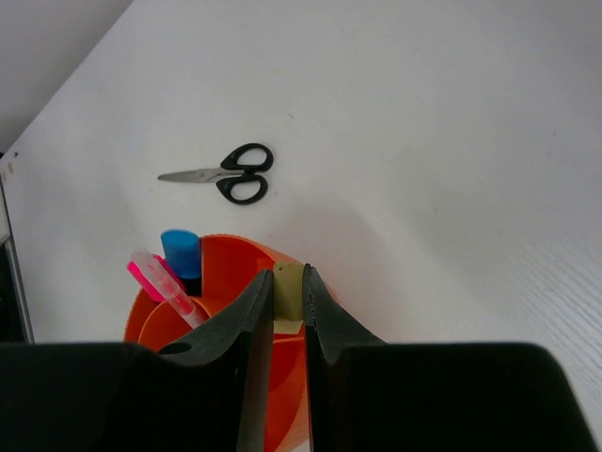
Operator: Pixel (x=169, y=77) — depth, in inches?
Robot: About 18.8 inches
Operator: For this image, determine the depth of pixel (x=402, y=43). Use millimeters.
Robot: About 335 millimeters
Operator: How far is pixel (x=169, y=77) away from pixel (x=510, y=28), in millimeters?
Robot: About 386 millimeters
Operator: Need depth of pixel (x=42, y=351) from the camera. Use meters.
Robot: About 0.034 meters
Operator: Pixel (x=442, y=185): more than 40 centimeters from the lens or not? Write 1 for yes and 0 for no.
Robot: 0
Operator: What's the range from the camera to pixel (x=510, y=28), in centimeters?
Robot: About 29.5 centimeters
